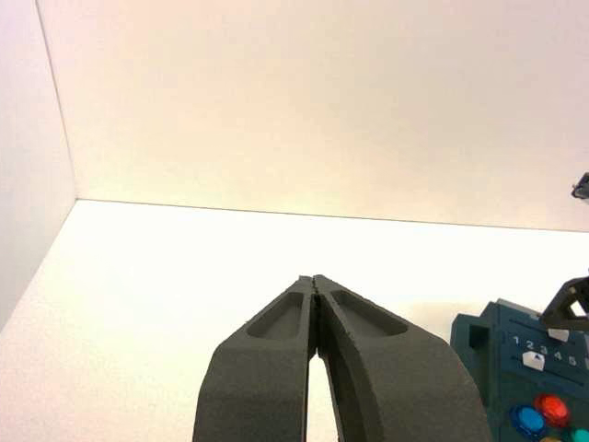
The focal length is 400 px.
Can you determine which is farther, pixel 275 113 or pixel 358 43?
pixel 275 113

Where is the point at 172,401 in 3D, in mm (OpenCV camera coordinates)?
(-136, 202, 438)

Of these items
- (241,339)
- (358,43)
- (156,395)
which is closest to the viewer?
(241,339)

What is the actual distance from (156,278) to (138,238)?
0.306 feet

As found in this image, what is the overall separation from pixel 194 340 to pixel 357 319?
17.56 inches

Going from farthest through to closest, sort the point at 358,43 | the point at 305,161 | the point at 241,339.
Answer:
the point at 305,161 → the point at 358,43 → the point at 241,339

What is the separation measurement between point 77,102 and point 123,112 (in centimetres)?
6.7

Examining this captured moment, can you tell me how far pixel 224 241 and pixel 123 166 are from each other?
20.8cm

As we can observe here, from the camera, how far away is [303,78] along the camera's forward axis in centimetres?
58.5

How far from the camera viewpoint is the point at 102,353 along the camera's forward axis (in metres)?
0.472

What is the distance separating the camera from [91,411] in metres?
0.419

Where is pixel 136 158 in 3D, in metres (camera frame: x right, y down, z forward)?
(-0.258, -0.102, 0.646)

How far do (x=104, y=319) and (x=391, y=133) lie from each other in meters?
0.503

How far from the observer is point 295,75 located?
581mm

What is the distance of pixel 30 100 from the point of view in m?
0.511

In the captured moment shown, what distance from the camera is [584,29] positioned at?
568mm

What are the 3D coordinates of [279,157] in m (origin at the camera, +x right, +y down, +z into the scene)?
(-0.025, -0.106, 0.660)

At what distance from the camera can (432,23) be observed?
55.1 cm

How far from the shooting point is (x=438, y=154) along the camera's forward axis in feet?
2.218

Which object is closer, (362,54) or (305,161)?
(362,54)

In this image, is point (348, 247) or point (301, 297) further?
point (348, 247)

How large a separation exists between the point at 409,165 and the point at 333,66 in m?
0.218

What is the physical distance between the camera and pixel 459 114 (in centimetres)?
63.4
